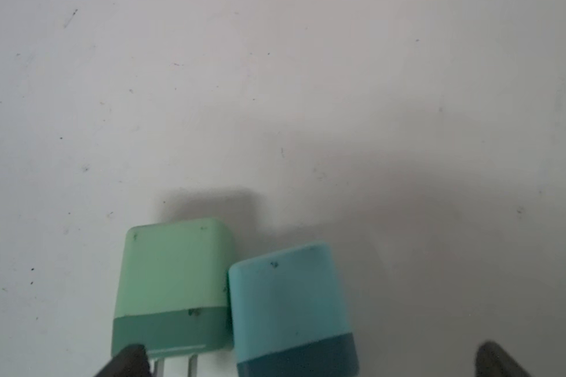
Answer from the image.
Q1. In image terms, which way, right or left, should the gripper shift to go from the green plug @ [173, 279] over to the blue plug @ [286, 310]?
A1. right

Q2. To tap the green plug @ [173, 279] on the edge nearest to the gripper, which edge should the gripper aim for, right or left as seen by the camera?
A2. right

